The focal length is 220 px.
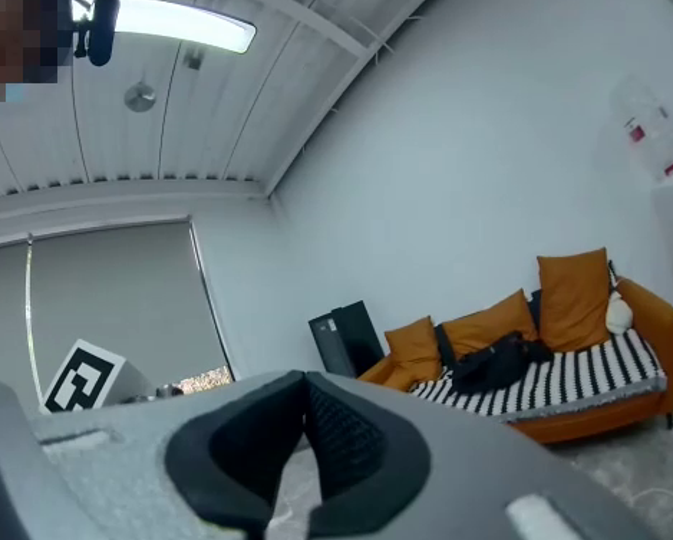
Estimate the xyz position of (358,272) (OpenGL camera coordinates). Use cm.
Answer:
(20.2, -2.1, -203.0)

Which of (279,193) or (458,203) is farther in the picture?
(279,193)

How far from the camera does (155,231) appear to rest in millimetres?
1767

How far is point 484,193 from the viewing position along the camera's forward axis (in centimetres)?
124.0

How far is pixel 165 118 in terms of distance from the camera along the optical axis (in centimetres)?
122.9

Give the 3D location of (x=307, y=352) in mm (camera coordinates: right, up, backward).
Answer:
(-307, -927, -2333)

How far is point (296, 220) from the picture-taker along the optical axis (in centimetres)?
254.4

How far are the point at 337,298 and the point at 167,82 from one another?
7.952 feet

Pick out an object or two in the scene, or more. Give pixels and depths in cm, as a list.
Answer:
- backpack (491, 361): 98.5 cm

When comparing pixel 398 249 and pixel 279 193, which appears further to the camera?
pixel 279 193

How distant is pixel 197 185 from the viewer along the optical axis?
6.668 feet

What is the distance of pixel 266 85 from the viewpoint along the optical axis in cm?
144.6

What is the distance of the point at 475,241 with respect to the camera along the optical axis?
1330 millimetres

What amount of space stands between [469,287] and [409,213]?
0.69m

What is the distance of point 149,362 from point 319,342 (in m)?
1.54

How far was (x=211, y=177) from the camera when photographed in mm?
2139

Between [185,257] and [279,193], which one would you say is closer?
[185,257]

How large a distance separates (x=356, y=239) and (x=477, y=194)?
1043 mm
